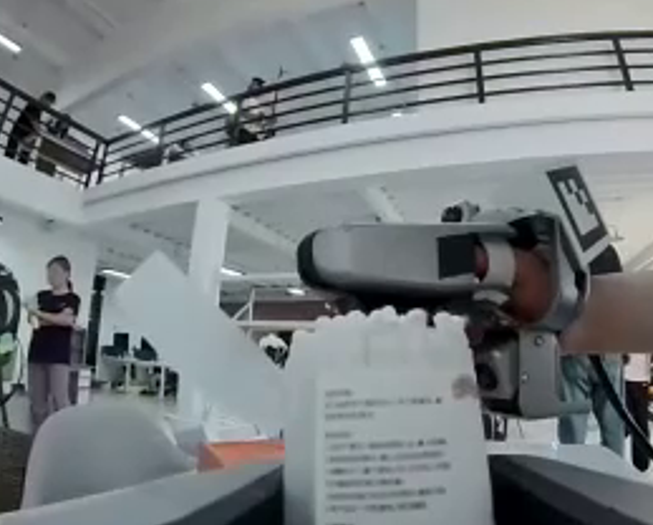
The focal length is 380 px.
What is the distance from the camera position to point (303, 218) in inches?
189.78

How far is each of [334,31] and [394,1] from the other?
1.135 m

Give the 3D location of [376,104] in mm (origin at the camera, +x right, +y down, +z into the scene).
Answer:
(447, -1500, 3457)

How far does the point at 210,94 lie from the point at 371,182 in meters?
5.315

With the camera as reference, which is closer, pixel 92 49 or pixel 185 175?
pixel 185 175

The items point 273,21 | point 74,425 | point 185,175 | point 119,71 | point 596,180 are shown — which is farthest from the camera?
point 119,71

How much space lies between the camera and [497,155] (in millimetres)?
2598

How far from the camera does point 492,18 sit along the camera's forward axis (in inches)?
123.65

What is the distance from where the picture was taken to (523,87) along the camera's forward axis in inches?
112.48

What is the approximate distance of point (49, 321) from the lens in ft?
8.471

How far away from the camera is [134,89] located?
23.176 feet

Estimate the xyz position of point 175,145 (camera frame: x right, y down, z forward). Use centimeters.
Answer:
(-191.0, -145.5, 464.6)

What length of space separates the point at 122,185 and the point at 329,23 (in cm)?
395.8

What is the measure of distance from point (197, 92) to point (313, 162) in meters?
5.302

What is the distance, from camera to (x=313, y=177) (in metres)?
3.232

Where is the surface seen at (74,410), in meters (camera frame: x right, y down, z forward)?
(-0.498, 0.279, 0.670)

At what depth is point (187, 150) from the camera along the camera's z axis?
4412mm

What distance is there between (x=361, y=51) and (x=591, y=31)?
11.417ft

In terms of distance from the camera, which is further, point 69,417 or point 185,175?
point 185,175

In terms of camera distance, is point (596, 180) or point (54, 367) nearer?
point (54, 367)

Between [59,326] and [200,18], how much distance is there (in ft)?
14.602

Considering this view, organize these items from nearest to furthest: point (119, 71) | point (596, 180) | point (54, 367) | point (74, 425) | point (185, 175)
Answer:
point (74, 425), point (54, 367), point (596, 180), point (185, 175), point (119, 71)

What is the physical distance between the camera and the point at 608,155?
2290 mm
